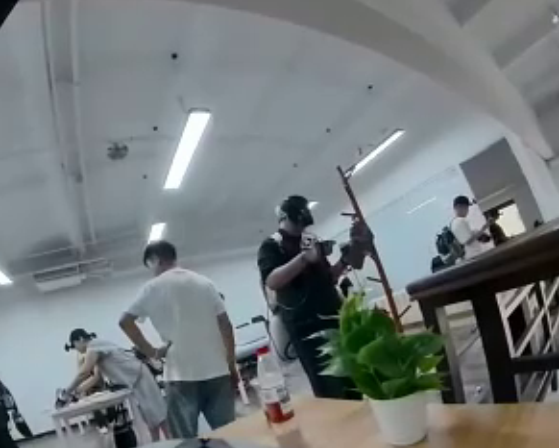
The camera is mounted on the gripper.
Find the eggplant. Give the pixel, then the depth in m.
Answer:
Eggplant not found.
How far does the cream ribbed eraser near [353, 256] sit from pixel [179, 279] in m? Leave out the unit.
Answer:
No cream ribbed eraser in view.
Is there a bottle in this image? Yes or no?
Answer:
Yes.
